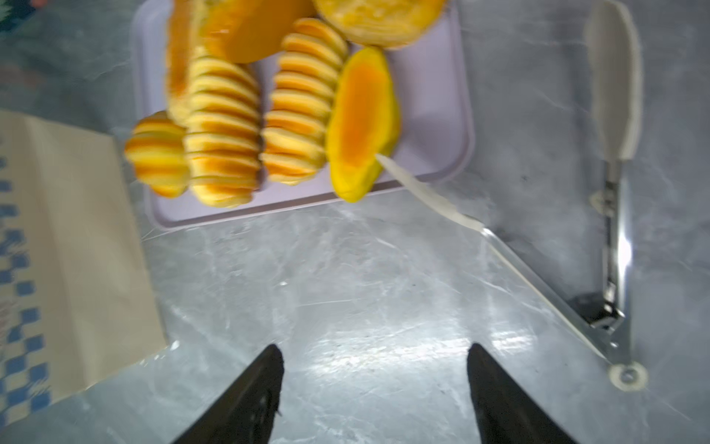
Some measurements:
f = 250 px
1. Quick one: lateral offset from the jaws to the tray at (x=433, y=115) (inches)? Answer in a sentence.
The lateral move that lines the hand up with the tray at (x=433, y=115) is 2.4 in right.
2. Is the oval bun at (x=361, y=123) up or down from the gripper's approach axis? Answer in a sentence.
For pointing at the oval bun at (x=361, y=123), the required vertical shift in gripper coordinates is up.
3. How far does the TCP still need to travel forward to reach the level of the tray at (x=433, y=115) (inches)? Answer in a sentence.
Along where the gripper points, the separation between its tips and the tray at (x=433, y=115) is 7.2 in.
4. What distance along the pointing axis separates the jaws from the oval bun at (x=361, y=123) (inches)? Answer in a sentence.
Only counting the approach direction, the oval bun at (x=361, y=123) is forward of the fingertip plane by 6.1 in.
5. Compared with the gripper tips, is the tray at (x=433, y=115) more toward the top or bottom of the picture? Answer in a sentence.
The tray at (x=433, y=115) is nearer the top of the picture than the gripper tips.
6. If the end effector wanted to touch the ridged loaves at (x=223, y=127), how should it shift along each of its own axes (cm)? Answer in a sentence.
In the end effector's own frame, reaching the ridged loaves at (x=223, y=127) takes a move of 13.4 cm left, 5.2 cm up and 17.7 cm forward.
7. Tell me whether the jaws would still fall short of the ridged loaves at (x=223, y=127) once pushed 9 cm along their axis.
Yep
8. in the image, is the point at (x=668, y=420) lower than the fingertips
Yep.
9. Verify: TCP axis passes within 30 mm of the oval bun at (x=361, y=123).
Nope
